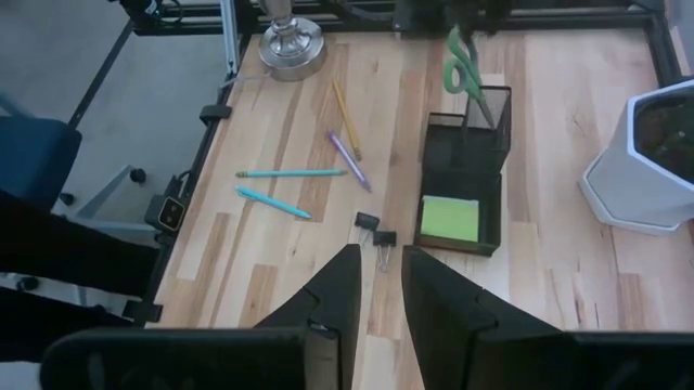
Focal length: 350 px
Which direction, right or left, would a camera pan that heads away from the black organizer at (x=464, y=172)? -> left
Which way should the white pot at (x=645, y=163) slide to get farther from the centre of the photo, right or left? -> right
